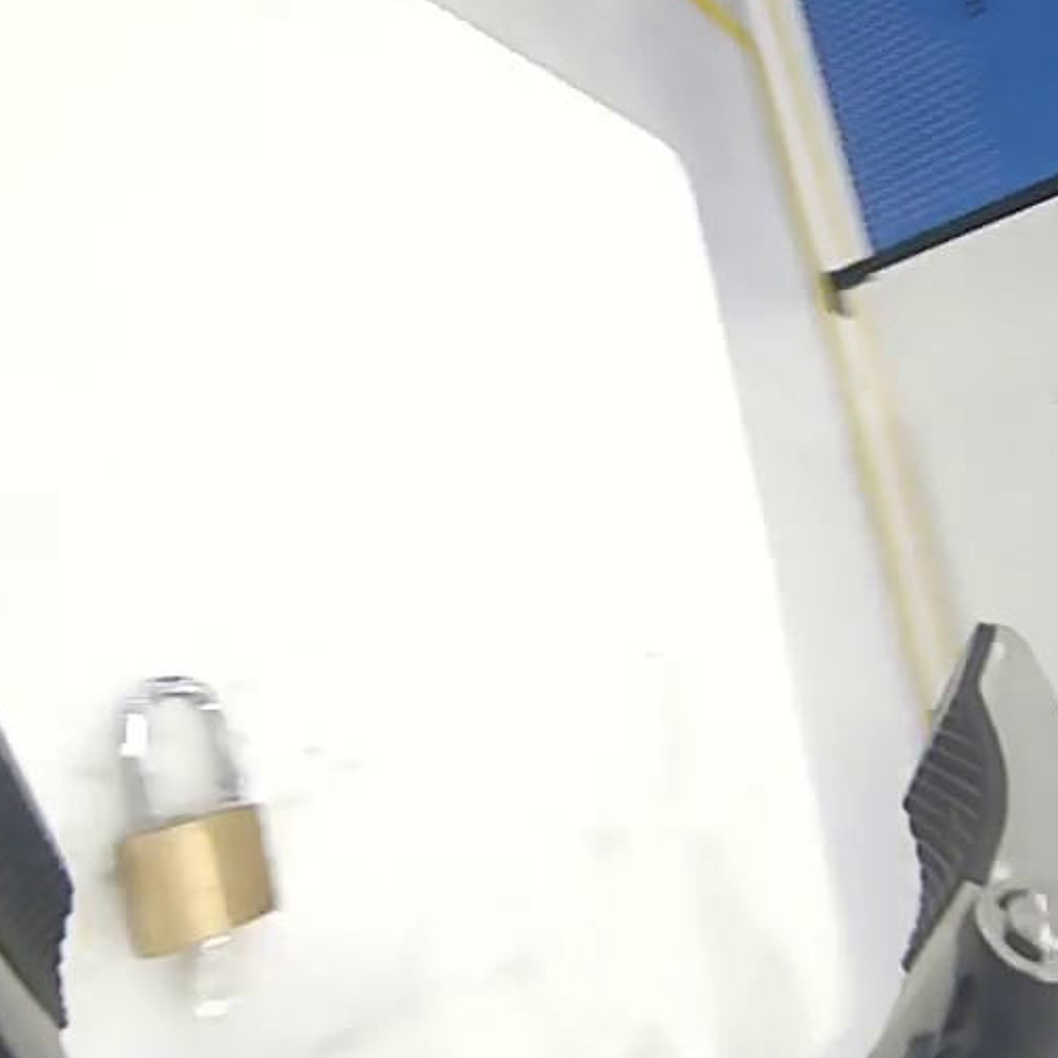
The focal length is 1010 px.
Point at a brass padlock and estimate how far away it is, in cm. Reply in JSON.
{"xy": [198, 880], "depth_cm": 27.5}
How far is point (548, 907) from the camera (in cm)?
42.5
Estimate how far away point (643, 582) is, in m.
0.539
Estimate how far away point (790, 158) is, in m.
3.142
